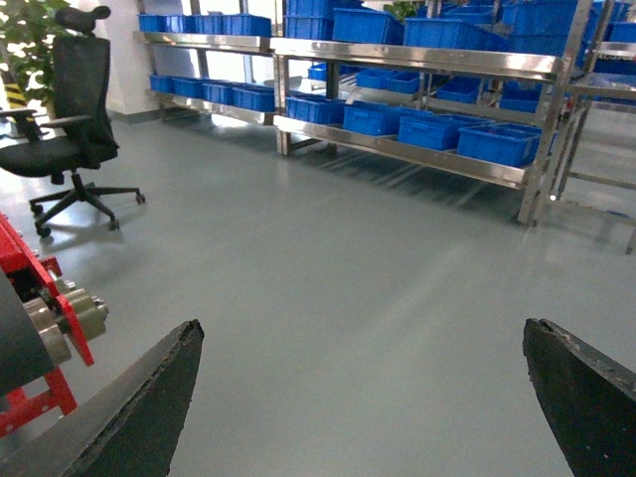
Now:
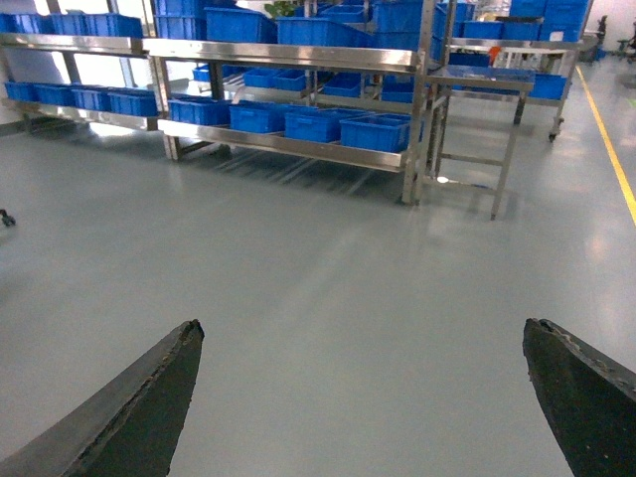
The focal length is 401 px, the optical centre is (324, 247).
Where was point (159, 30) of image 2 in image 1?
[287, 30]
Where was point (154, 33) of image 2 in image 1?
[282, 32]
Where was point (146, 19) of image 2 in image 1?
[276, 19]
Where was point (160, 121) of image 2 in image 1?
[276, 117]
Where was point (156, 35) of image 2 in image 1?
[283, 34]
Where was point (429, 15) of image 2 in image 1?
[583, 16]
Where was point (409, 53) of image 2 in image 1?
[552, 58]
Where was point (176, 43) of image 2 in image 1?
[301, 42]
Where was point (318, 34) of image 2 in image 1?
[448, 36]
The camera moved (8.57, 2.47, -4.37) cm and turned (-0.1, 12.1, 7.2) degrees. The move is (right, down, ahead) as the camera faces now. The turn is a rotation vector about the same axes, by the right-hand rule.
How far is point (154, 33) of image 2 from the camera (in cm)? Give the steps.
In image 1: (282, 32)
Lens distortion: small
Without the rotation = (282, 32) rotated by (0.1, -12.1, -7.2) degrees = (164, 32)
Parallax in x = 164 - 154 = 10 px
Pixels from centre = 164 - 324 = -160 px
Depth = (focal length * move right - pixels from centre * move ahead) / parallax = (401 * 8.57 - (-160) * (-4.37)) / 10 = (3436.57 - 699.2) / 10 = 2737.37 / 10 = 273.7 cm
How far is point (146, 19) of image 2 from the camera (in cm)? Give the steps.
In image 1: (276, 19)
Lens distortion: small
Without the rotation = (276, 19) rotated by (0.1, -12.1, -7.2) degrees = (156, 19)
Parallax in x = 156 - 146 = 10 px
Pixels from centre = 156 - 324 = -168 px
Depth = (focal length * move right - pixels from centre * move ahead) / parallax = (401 * 8.57 - (-168) * (-4.37)) / 10 = (3436.57 - 734.16) / 10 = 2702.41 / 10 = 270.2 cm
